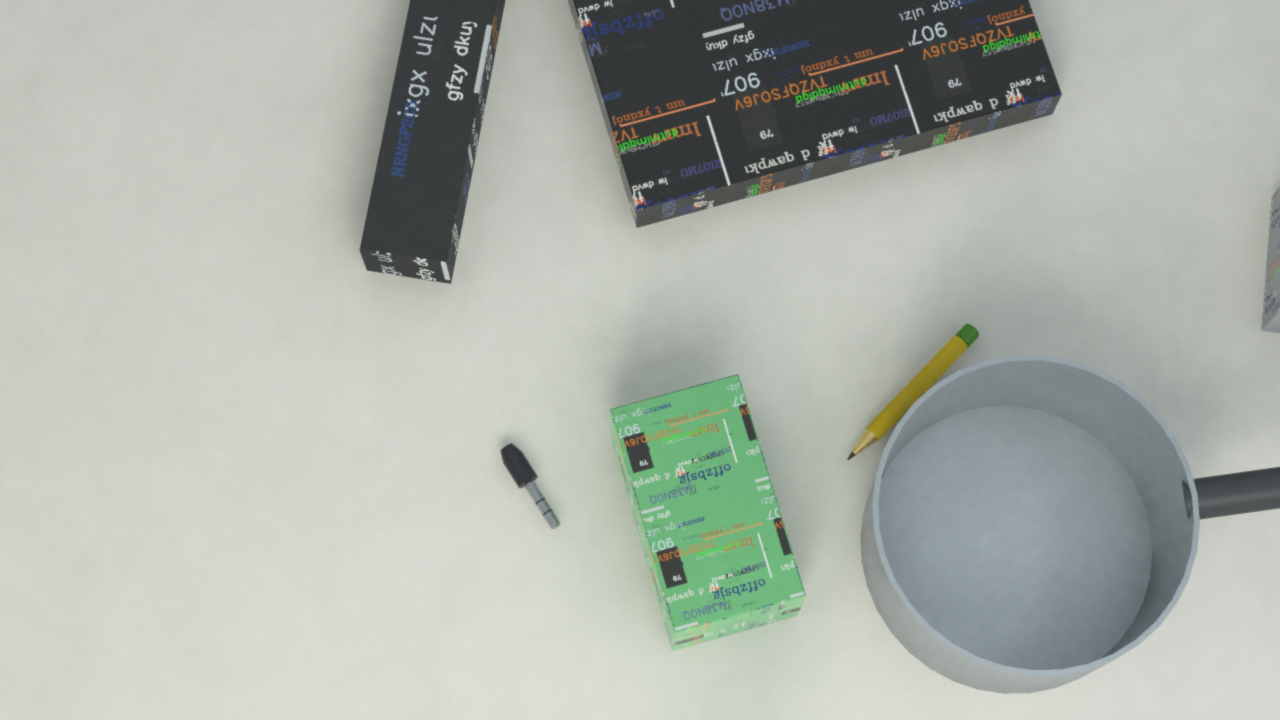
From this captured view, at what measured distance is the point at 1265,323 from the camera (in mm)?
1360

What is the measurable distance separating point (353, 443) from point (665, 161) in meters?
0.237

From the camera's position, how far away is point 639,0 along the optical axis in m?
1.383

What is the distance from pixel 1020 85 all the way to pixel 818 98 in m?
0.116

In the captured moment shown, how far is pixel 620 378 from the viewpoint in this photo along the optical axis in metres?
1.360

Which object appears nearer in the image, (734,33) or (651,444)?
(651,444)

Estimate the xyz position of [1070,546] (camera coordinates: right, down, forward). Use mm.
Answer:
(239, 104, 1333)

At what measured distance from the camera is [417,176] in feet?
4.424

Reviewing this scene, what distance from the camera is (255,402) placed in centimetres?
135.6

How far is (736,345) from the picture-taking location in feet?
4.481

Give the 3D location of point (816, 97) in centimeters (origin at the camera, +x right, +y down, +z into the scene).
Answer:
(10.1, -15.0, 136.8)

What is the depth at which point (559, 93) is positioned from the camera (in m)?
1.405

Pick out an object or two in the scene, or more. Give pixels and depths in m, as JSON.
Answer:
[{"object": "plug", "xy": [527, 481], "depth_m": 1.335}, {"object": "pot", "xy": [1036, 523], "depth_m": 1.336}]

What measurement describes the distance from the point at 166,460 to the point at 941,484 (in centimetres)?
43.5

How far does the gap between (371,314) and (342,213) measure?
2.50 inches

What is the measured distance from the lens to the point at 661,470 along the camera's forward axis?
4.183ft
